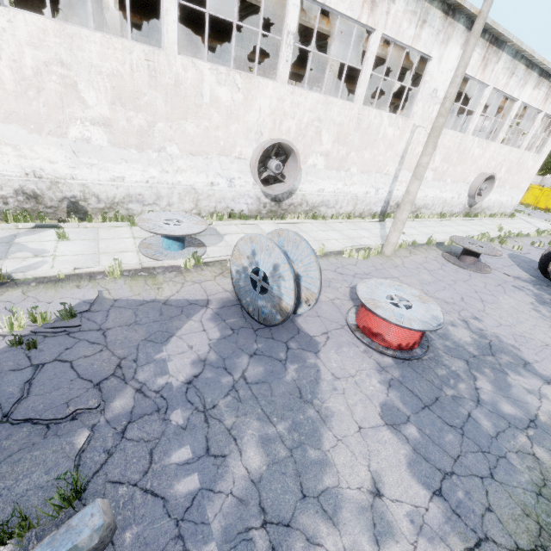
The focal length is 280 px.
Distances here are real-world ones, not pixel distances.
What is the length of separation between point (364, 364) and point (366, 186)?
40.0 ft

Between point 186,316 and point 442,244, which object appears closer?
point 186,316

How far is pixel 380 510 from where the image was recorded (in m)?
3.58

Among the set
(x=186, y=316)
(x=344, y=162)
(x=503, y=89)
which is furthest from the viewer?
(x=503, y=89)

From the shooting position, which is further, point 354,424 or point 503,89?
point 503,89

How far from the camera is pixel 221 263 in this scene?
8.61m

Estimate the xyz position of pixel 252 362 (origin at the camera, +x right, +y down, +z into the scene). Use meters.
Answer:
(-0.44, 1.70, 5.37)

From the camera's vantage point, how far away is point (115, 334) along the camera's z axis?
5402mm

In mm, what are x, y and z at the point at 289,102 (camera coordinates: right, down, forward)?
(570, -6926, 11055)

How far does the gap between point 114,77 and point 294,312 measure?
871 cm

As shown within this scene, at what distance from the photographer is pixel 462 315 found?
8.38 meters

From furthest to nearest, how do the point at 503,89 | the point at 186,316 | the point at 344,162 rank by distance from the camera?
1. the point at 503,89
2. the point at 344,162
3. the point at 186,316

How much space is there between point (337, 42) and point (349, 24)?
5.77 metres

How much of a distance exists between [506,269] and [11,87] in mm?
19132

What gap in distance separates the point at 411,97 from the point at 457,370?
3798 cm

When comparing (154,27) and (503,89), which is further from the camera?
(154,27)

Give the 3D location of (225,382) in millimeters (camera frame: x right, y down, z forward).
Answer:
(-890, 1895, 4871)

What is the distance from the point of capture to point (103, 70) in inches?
316

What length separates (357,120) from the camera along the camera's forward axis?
42.7 feet

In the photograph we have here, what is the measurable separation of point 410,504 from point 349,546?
3.53 ft

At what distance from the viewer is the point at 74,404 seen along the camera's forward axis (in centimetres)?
404

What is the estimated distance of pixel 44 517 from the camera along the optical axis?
9.63 ft

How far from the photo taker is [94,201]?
9523 millimetres
